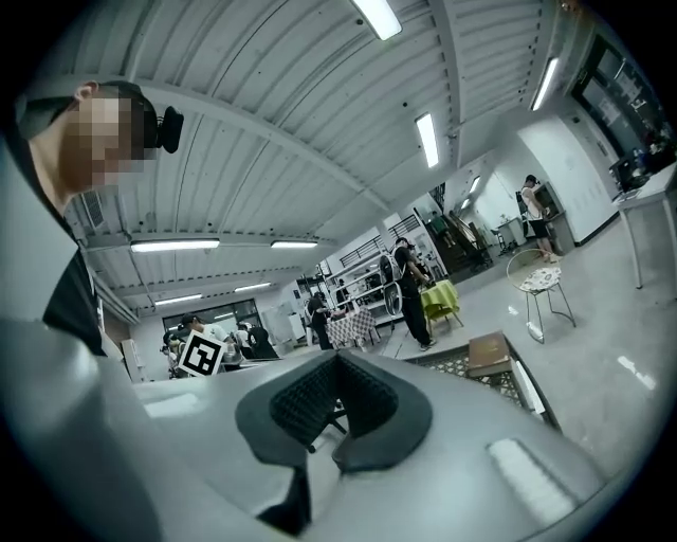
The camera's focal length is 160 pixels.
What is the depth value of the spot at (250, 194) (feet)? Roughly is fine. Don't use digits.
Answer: Six feet
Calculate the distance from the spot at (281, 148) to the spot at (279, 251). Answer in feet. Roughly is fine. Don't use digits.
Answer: Nine feet
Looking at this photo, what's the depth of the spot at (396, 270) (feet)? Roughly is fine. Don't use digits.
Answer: Seven feet
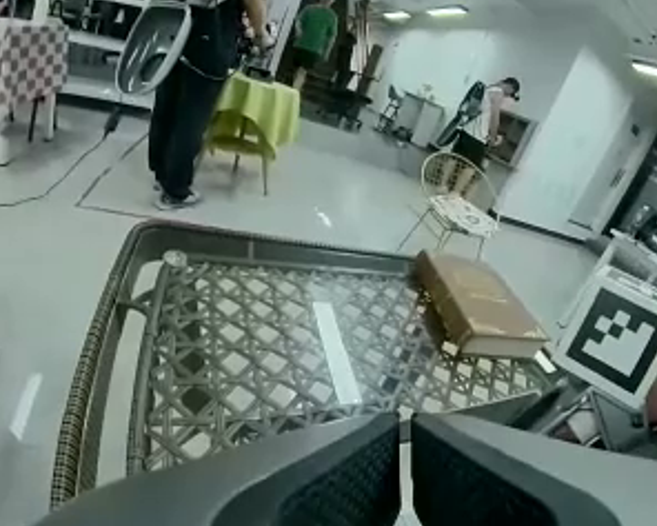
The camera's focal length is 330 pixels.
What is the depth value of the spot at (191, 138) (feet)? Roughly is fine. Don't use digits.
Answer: Five feet
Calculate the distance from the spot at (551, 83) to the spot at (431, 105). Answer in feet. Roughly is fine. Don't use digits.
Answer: Six feet
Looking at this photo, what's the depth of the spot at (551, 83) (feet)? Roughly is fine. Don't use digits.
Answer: Nine feet
